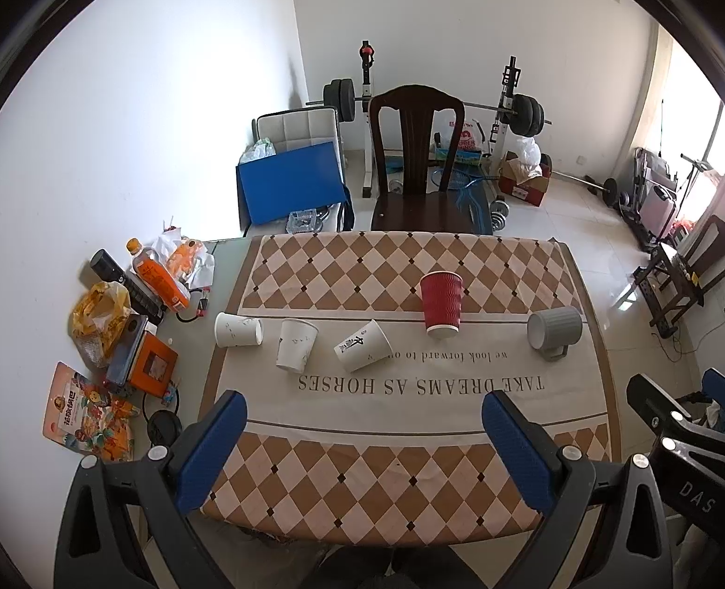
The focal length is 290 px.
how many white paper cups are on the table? three white cups
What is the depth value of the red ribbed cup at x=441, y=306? 522 millimeters
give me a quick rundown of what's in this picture Two black and blue gripper arms reach over a table with a brown diamond-patterned cover holding several cups and a grey mug, with a dark wooden chair and barbells behind it.
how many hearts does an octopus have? An octopus has three hearts.
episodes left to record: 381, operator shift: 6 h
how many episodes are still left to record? 381 episodes
